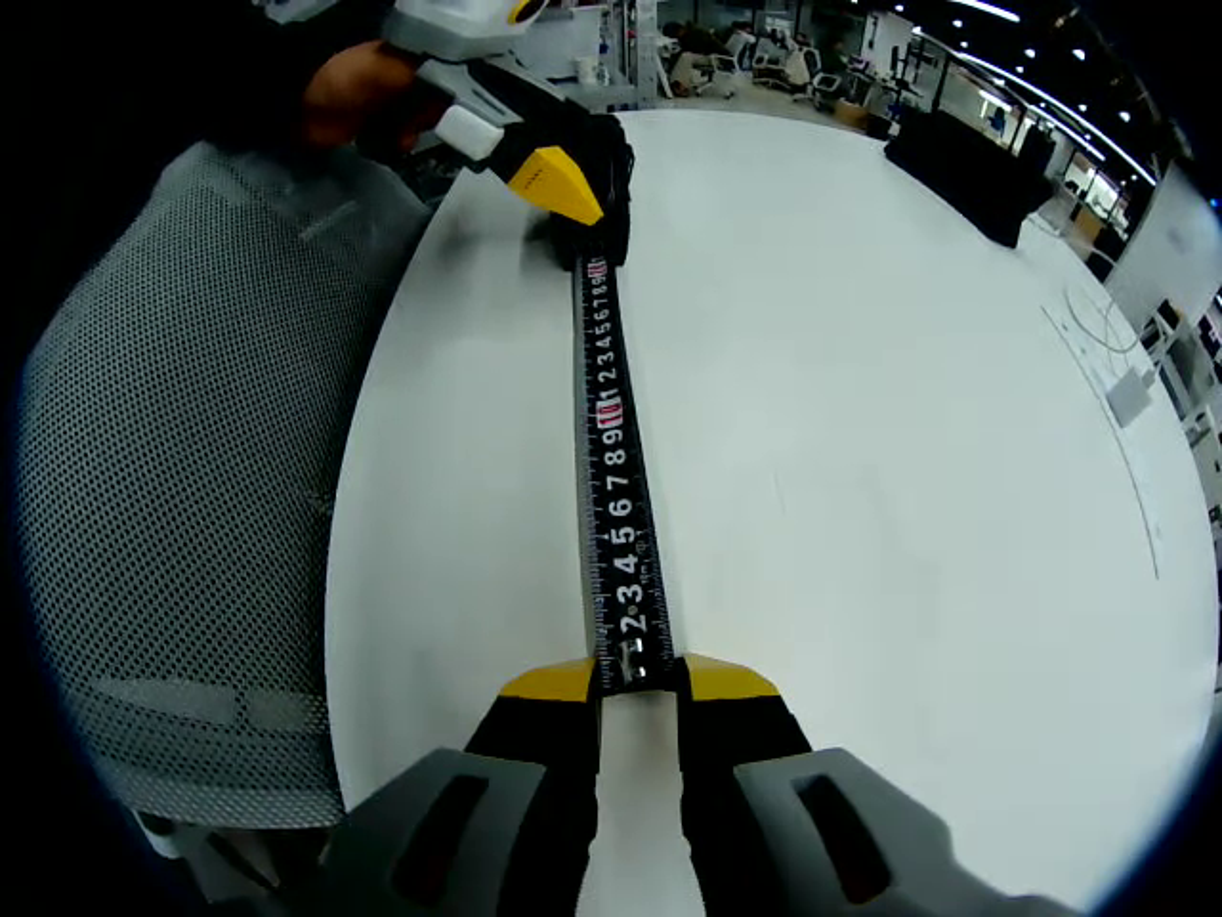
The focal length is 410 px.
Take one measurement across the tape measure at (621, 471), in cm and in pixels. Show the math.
Physical span ≈ 2.4 cm
Edge pixels: (580, 477), (644, 469)
Apparent span = √((644 - 580)² + (477 - 469)²) = 64 px
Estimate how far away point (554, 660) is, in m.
0.126
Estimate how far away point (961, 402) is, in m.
0.165
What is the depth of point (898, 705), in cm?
10.7
